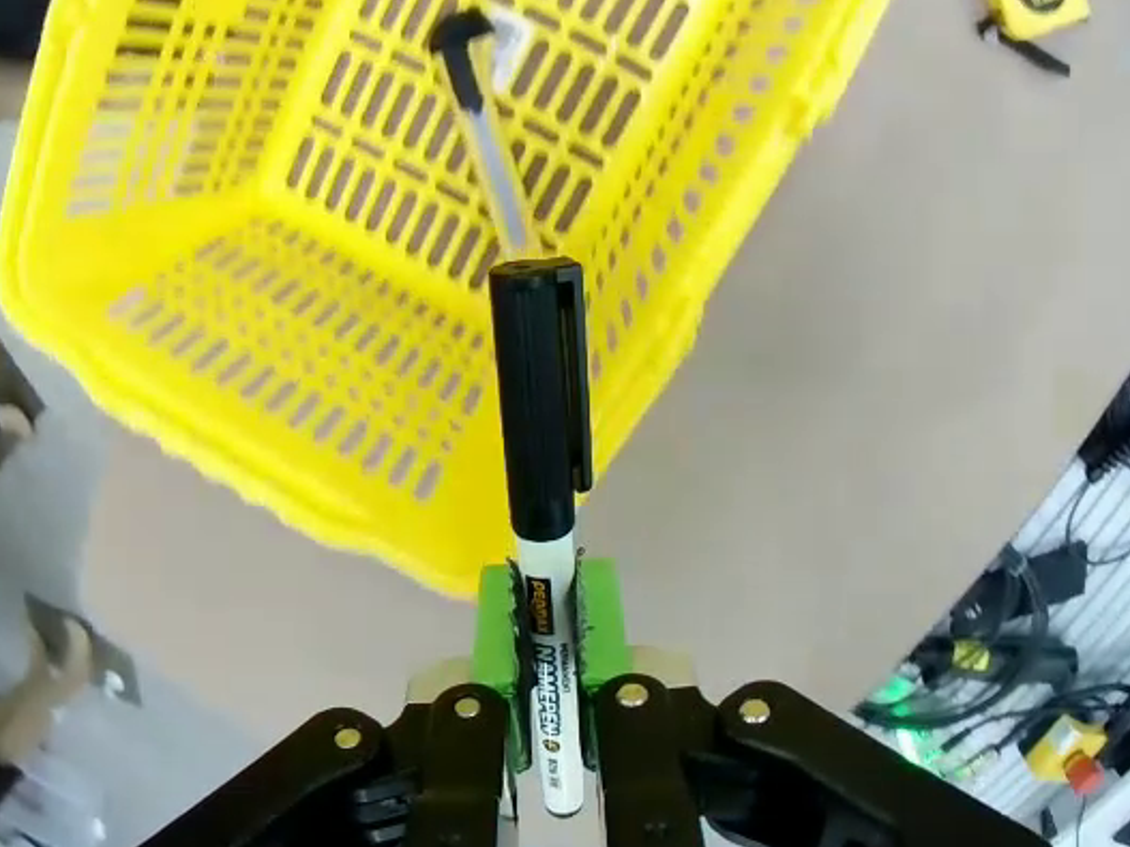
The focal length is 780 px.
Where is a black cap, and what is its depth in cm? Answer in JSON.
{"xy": [534, 294], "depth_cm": 12.1}
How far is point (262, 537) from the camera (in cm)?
54.7
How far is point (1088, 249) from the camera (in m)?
0.37
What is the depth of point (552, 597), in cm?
13.7
